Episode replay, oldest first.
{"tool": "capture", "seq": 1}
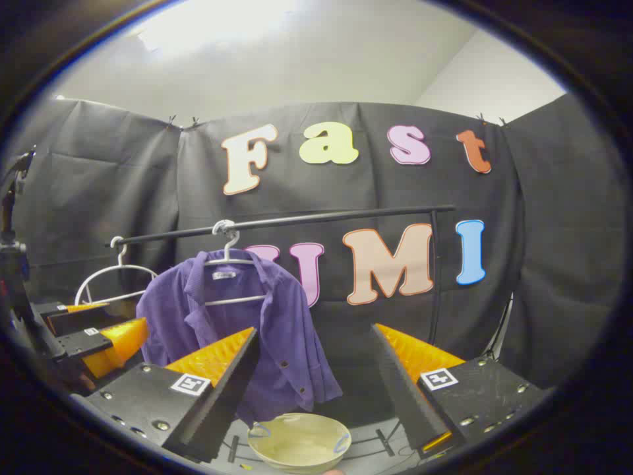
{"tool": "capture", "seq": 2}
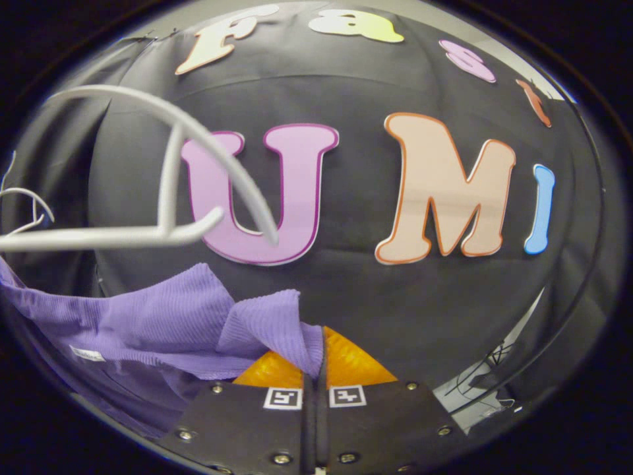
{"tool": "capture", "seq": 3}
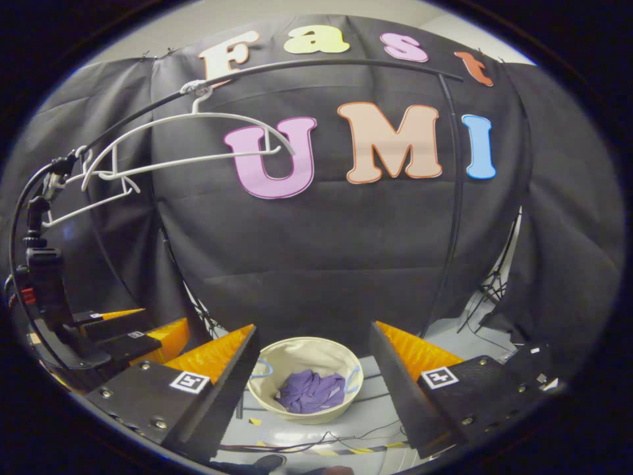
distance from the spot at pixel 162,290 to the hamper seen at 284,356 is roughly 588 mm
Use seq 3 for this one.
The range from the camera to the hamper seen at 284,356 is 734 mm.
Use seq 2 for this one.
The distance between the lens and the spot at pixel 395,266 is 386 mm.
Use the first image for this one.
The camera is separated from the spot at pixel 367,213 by 443 mm.
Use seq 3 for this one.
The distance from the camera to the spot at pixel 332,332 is 943 mm.
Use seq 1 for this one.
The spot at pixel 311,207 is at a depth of 786 mm.
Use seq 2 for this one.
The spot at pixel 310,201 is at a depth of 357 mm.
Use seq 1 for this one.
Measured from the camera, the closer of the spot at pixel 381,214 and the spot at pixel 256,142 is the spot at pixel 381,214.
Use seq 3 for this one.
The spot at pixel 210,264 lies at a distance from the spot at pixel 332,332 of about 673 mm.
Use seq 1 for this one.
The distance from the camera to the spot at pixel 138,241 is 422 mm.
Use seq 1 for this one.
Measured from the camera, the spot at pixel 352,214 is 441 mm away.
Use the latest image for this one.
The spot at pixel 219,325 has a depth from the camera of 885 mm.
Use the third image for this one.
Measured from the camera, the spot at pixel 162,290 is 662 mm away.
